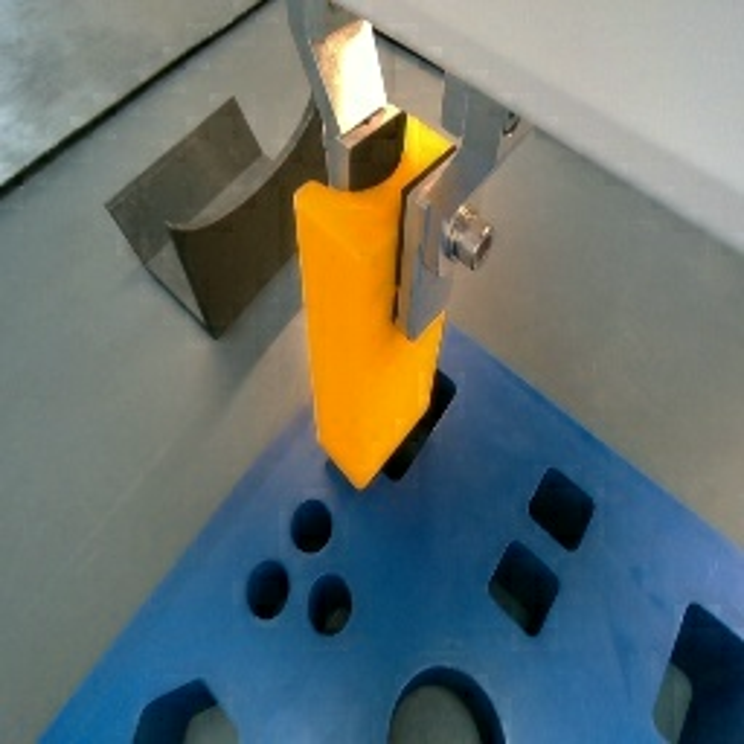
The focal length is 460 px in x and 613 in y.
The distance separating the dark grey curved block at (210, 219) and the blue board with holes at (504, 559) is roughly 21.0 cm.
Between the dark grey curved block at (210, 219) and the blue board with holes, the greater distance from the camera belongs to the dark grey curved block.
